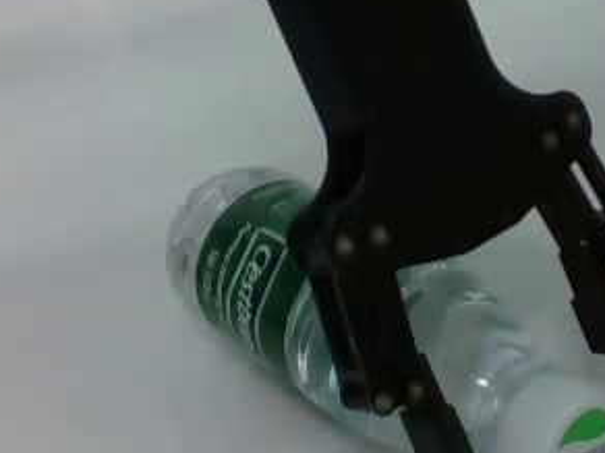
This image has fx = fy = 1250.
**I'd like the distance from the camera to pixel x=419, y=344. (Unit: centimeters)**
36 cm.

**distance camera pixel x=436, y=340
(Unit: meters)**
It's 0.36 m away.

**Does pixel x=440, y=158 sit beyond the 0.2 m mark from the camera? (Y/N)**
Y

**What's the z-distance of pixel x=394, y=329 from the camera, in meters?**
Its depth is about 0.31 m.

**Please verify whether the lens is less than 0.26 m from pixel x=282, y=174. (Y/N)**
N

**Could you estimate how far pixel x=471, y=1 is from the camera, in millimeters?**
Estimated at 682 mm.

